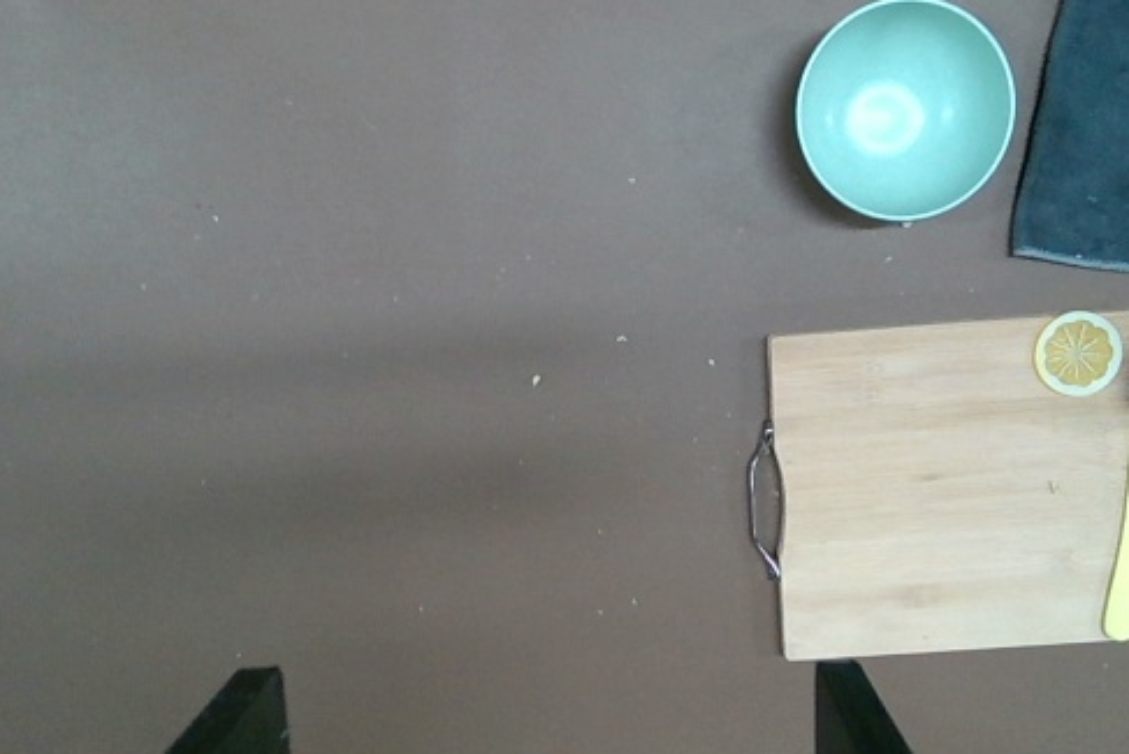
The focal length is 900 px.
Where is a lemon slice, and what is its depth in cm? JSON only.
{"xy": [1079, 349], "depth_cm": 60.2}
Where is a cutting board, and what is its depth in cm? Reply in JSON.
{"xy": [949, 488], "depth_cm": 62.0}
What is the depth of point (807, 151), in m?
0.553
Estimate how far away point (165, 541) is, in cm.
65.3
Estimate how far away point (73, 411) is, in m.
0.639
